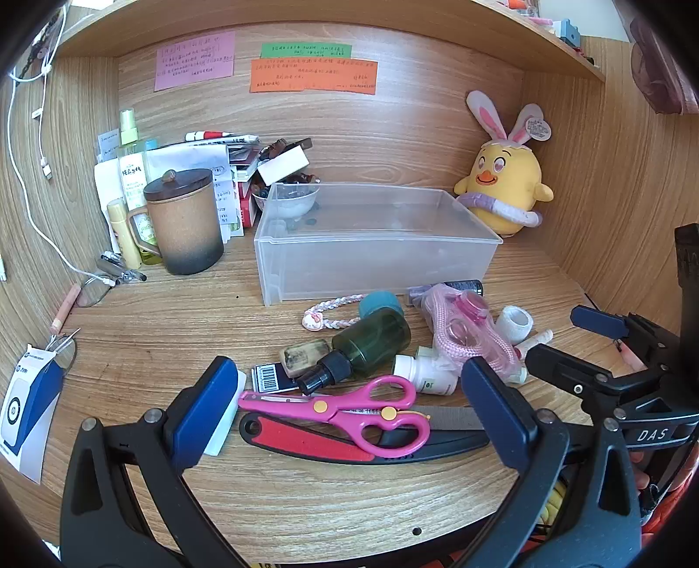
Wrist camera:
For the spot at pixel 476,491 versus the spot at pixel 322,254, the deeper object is the spot at pixel 322,254.
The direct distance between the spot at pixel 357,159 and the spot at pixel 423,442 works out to 0.44 m.
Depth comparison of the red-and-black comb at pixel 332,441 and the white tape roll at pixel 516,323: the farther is the white tape roll.
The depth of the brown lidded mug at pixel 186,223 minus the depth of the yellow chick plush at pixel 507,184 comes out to -0.11 m.
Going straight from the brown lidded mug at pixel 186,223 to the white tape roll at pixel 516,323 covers 0.36 m.
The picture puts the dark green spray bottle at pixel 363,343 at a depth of 0.19 m.
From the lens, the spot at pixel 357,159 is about 0.45 m away.
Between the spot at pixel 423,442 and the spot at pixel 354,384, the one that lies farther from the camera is the spot at pixel 354,384.
